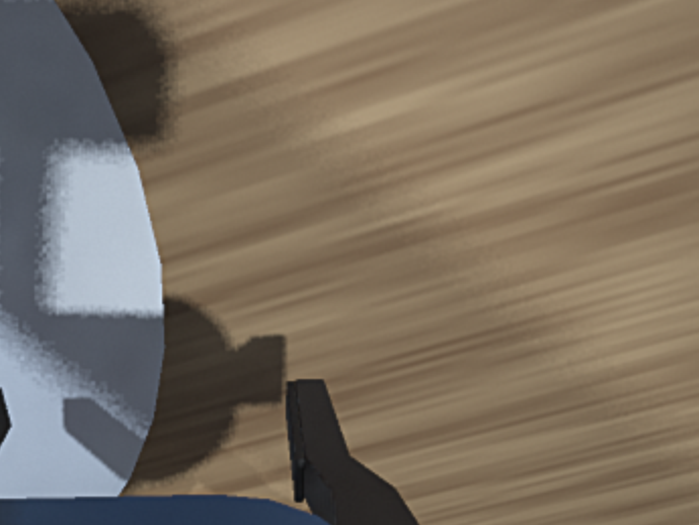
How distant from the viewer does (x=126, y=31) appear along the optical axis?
128mm

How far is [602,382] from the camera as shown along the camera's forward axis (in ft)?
0.631

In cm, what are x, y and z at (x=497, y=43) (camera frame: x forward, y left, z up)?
(14.7, -3.1, 4.7)

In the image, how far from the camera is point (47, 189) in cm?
12.4

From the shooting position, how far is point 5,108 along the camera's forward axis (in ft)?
0.383

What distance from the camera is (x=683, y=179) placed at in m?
0.170

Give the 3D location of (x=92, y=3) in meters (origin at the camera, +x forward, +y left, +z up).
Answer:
(0.125, 0.055, 0.054)

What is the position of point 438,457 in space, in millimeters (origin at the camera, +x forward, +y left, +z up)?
(193, -27, -62)

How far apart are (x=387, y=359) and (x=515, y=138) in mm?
66

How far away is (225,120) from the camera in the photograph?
140mm

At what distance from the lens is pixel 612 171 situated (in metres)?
0.165

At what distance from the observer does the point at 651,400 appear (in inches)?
7.82

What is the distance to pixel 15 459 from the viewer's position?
0.494 ft
